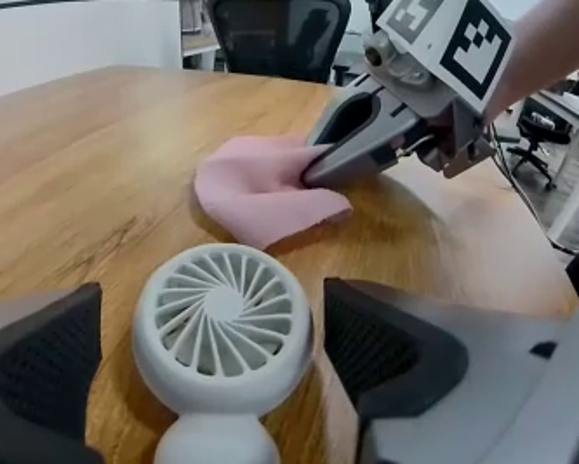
Estimate the camera's range to the surface at (338, 245). Answer in a sentence.
The distance between the lens and the surface at (338, 245) is 7.6 inches.

how far apart the surface at (268, 216) and the surface at (14, 207)
Answer in a sentence.
The straight-line distance between the surface at (268, 216) and the surface at (14, 207) is 8.5 inches.

Work out how far the surface at (268, 216) is from the camera's viewpoint. Answer in a sentence.
By my estimate, the surface at (268, 216) is 7.3 inches from the camera.

